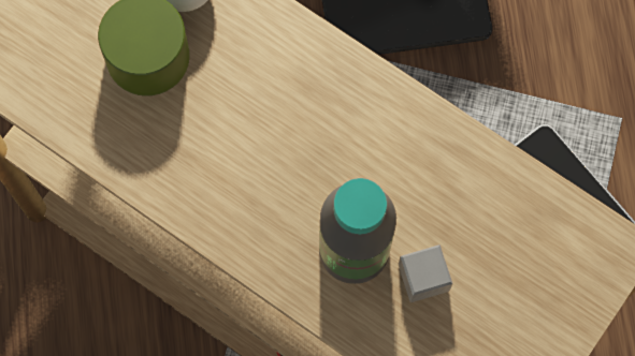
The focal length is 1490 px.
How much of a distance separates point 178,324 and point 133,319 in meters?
0.041

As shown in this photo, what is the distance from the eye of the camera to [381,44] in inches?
54.96

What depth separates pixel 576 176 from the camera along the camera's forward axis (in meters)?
1.362

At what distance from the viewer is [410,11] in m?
1.405

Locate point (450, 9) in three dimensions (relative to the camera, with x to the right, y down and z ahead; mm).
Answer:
(125, -159, 1406)

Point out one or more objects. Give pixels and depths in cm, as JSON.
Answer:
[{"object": "phone", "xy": [412, 10], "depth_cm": 140.5}, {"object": "cylinder", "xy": [144, 44], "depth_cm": 95.6}, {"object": "block", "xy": [424, 273], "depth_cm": 93.2}]

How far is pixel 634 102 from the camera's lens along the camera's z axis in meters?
1.392

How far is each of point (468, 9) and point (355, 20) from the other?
10.8 centimetres

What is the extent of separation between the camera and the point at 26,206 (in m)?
1.300

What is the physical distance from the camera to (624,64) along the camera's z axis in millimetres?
1402

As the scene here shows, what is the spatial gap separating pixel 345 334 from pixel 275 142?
0.136 meters

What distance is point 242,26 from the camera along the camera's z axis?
3.297 ft

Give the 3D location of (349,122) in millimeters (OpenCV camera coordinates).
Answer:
(21, -37, 987)

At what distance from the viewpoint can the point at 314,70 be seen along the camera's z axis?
0.997 meters
